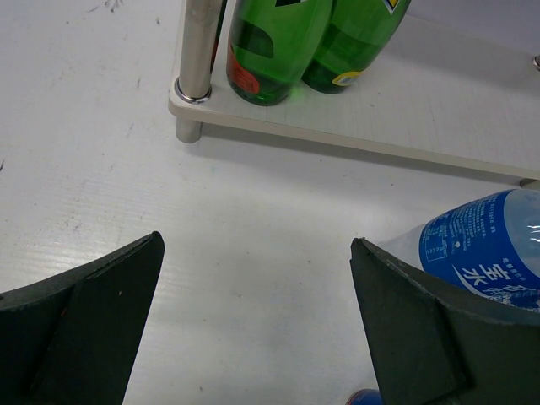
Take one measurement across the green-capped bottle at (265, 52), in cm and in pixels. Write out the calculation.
Real size ≈ 6.5 cm
Edges: (229, 52), (314, 52)
Apparent size = 314 − 229 = 85 px
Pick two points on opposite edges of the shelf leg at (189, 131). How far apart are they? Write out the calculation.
Real size ≈ 2.3 cm
Edges: (176, 129), (200, 133)
Apparent size = √((200 − 176)² + (133 − 129)²) = 24 px
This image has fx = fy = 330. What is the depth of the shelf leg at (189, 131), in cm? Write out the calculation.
Distance from the camera = focal length × real size / apparent size = 330 × 2.3 / 24 = 31.6 cm
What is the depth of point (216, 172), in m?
0.325
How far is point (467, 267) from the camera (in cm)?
20.8
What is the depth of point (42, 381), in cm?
7.3
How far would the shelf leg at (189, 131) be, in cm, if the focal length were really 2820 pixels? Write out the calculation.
Distance from the camera = focal length × real size / apparent size = 2820 × 2.3 / 24 = 270.2 cm
